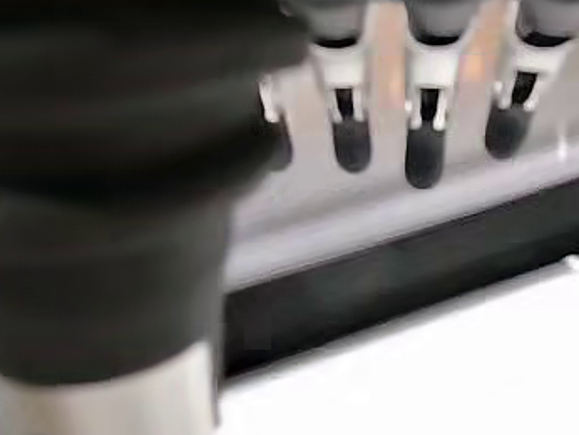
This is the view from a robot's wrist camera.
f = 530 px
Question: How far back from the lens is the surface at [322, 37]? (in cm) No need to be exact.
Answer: approx. 14 cm

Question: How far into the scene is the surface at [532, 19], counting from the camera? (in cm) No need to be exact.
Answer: approx. 12 cm

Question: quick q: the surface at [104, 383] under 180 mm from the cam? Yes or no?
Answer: yes

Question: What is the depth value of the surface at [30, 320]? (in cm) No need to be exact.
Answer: approx. 7 cm

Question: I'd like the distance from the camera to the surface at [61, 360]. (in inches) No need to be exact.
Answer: approx. 3 in

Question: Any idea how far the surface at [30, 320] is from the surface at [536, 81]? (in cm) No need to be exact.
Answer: approx. 13 cm

